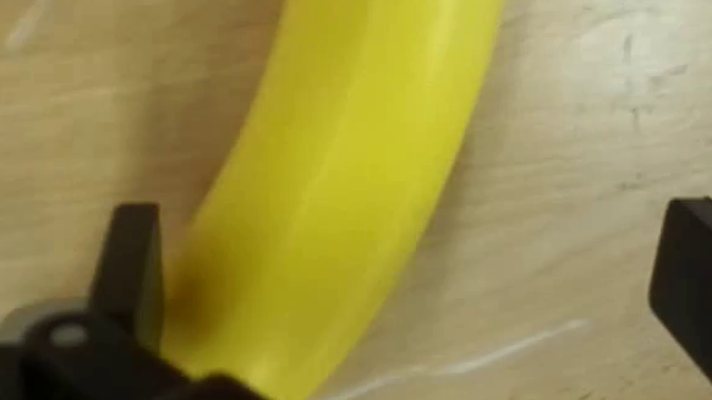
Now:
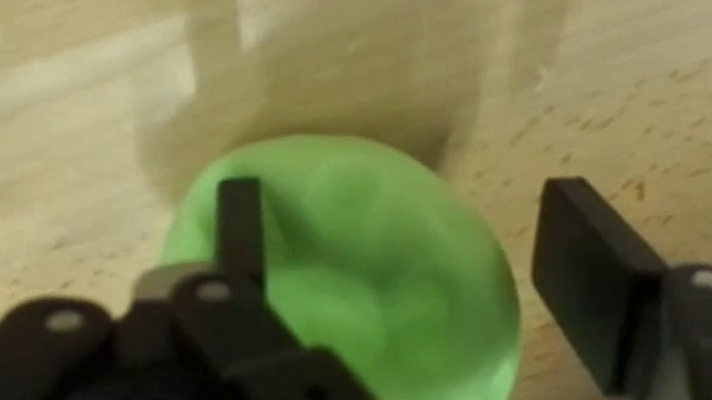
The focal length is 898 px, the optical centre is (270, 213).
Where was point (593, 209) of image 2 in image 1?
on the gripper
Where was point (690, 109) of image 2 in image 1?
out of view
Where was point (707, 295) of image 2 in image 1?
on the gripper
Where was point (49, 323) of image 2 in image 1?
on the gripper
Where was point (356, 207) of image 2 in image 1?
out of view
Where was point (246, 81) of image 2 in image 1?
out of view
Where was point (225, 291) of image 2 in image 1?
on the gripper
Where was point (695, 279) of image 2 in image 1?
on the gripper
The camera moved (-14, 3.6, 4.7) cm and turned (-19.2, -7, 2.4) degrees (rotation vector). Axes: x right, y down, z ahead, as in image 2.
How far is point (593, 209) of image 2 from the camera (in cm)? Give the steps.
Match in image 1: it moves with the camera, so can't triangulate
Estimated depth: about 14.6 cm
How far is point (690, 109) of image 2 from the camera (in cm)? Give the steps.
Match in image 1: out of view, so can't triangulate
Estimated depth: about 16.8 cm
